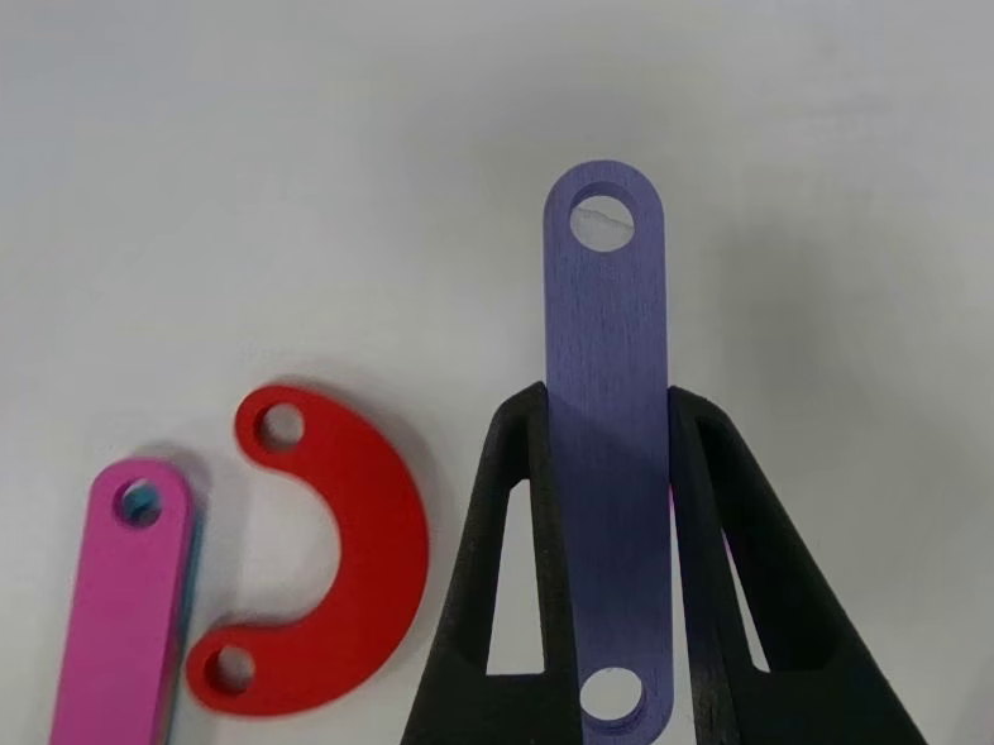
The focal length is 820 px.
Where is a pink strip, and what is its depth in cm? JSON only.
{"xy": [119, 668], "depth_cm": 16.1}
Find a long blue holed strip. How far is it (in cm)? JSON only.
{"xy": [602, 286], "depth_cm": 12.1}
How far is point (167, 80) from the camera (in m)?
0.174
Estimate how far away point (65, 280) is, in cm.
17.1
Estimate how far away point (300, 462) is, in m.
0.168
